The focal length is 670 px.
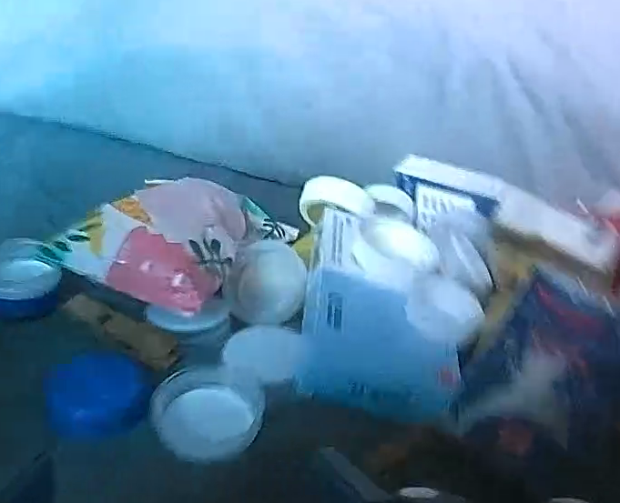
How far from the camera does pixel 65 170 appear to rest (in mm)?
433

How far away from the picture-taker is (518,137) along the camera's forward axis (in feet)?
1.156

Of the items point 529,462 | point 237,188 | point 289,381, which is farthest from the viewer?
point 237,188

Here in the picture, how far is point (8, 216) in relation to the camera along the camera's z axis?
0.369 m

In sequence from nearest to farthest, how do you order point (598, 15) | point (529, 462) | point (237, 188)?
point (529, 462) → point (598, 15) → point (237, 188)

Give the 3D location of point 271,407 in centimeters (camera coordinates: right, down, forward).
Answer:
(-1.3, 5.7, 24.6)

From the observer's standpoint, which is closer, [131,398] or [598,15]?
[131,398]

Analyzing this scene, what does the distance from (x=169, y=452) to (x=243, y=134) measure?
0.253m

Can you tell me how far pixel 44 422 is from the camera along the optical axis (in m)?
0.230

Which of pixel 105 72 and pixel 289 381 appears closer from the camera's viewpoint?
pixel 289 381

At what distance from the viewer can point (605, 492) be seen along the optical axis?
0.698ft

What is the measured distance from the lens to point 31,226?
1.186 feet

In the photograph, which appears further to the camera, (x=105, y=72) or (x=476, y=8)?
(x=105, y=72)

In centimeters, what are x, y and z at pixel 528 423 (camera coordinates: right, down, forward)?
(7.4, 5.5, 21.2)

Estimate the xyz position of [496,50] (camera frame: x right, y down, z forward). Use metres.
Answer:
(0.109, -0.113, 0.363)

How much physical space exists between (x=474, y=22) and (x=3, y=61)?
39.1 centimetres

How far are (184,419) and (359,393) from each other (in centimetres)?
6.5

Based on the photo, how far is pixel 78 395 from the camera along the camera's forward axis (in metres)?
0.235

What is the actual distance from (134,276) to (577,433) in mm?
178

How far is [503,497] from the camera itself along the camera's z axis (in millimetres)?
212

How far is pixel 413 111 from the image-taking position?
1.250ft

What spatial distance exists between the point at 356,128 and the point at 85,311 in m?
0.197

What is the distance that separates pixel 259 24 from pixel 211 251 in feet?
0.672
